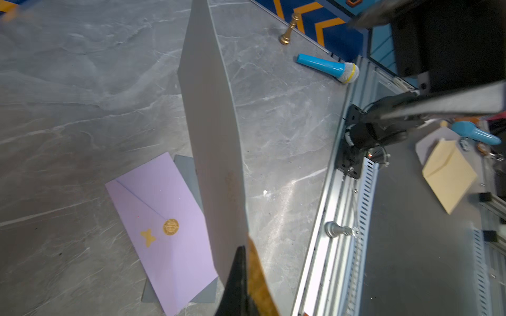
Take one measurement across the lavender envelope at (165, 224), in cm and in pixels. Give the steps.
Actual size ~ 22.0 cm
Edge pixels: (138, 167), (198, 293)
Size in pixels = sqrt((198 - 138)**2 + (293 - 167)**2) = 140 px
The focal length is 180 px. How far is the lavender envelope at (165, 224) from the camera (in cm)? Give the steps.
Distance = focal length * actual size / size in pixels = 180 * 22.0 / 140 = 28.3 cm
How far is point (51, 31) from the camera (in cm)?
35.1
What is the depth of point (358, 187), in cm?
43.1
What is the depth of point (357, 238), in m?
0.39
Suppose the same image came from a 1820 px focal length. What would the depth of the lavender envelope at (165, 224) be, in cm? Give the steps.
Distance = focal length * actual size / size in pixels = 1820 * 22.0 / 140 = 286.0 cm
